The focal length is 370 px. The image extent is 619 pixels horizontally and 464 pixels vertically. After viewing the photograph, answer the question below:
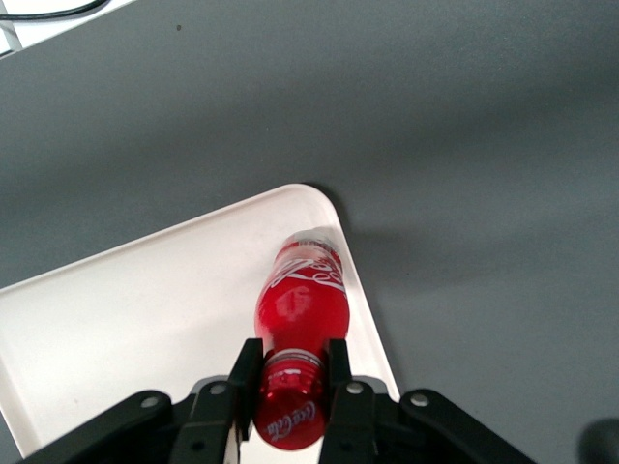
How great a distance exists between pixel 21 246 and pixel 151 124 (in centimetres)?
16.7

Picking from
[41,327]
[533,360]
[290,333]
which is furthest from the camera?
[41,327]

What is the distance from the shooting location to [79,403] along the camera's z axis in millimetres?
351

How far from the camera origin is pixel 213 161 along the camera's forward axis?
305mm

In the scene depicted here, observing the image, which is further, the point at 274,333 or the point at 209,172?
the point at 209,172

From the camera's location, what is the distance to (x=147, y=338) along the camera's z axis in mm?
334

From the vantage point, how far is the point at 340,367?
12.4 centimetres

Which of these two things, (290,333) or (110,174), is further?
(110,174)

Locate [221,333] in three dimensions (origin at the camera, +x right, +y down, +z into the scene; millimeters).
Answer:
(-81, 89, 327)

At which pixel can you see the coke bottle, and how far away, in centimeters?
[301,307], 16.4 centimeters

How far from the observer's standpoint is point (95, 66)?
30.3 cm

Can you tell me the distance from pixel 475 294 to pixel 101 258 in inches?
12.64

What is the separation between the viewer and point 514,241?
0.29 metres

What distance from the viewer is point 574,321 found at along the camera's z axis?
29.7 centimetres

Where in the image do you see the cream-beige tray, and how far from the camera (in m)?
[126, 328], 0.334 m

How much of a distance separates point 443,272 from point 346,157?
4.77 inches

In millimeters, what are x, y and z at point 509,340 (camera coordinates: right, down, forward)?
(161, 89, 305)

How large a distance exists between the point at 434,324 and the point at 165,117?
0.917 feet

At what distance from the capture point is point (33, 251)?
332 millimetres
